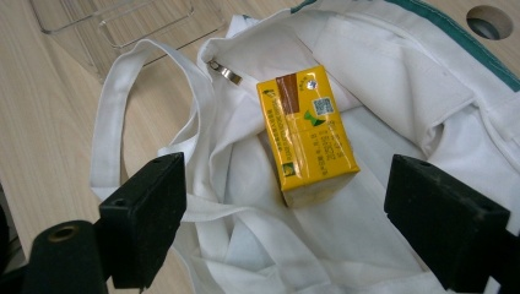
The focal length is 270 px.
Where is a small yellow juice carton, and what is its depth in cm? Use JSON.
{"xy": [307, 134], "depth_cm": 13.9}
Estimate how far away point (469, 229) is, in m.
0.063
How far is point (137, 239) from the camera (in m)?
0.065
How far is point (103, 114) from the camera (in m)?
0.254
